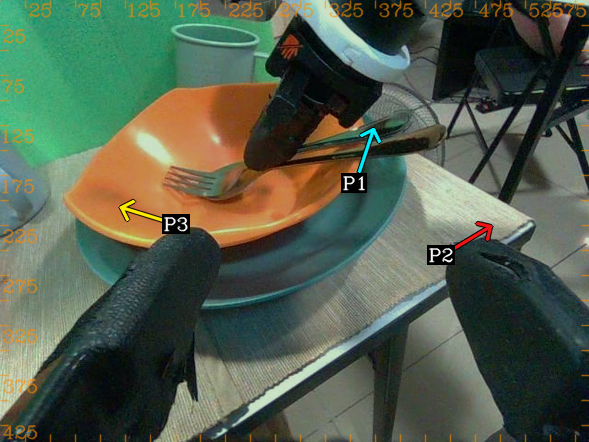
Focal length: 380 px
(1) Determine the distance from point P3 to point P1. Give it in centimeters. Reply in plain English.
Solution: About 15.9 centimeters, straight-line.
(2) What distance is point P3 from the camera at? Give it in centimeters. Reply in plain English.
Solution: Point P3 sits about 23.1 centimeters away.
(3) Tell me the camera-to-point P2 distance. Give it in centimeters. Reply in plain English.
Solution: 25.1 centimeters, roughly.
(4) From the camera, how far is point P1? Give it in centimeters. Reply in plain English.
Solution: 21.3 centimeters or so.
